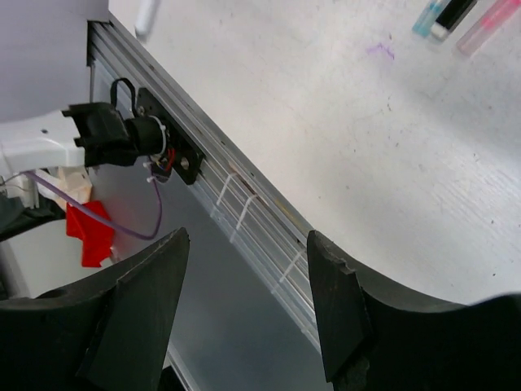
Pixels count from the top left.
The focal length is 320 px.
- how much further does the gripper need to advance to be level with the blue pen
[centimeters] No need to be exact. Leave out the unit.
= 18
- What's the sideways correction so the jaws line up with the blue pen? [centimeters] No need to be exact.
= right by 13
